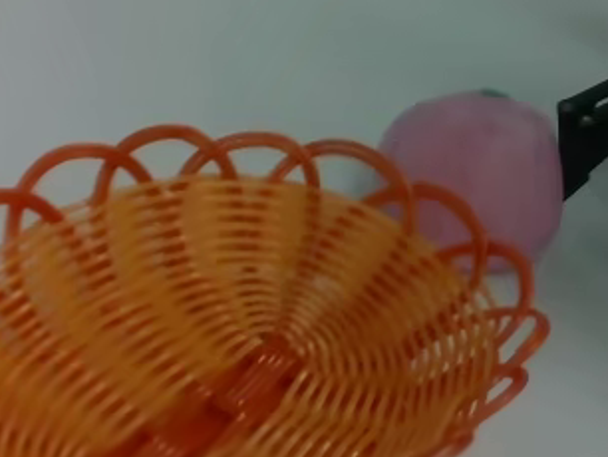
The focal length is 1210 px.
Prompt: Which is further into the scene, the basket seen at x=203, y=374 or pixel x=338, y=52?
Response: I think pixel x=338, y=52.

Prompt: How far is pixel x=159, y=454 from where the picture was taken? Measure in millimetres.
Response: Looks like 268 mm.

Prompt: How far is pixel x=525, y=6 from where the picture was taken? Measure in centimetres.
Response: I'd say 59.7 cm.

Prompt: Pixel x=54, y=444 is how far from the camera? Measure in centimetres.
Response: It's 26.0 cm away.

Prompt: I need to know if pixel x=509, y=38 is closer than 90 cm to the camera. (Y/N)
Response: Y

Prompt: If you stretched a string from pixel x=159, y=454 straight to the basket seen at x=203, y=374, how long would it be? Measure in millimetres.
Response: The distance is about 28 mm.

